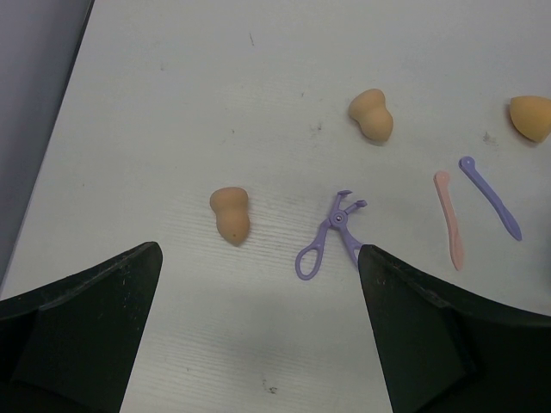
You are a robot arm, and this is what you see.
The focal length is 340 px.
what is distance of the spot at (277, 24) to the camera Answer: 15.5 inches
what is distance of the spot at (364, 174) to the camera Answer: 14.3 inches
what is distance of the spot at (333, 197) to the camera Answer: 14.1 inches
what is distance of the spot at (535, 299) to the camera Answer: 13.5 inches
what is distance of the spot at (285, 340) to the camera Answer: 13.0 inches
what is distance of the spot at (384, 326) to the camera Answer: 4.6 inches
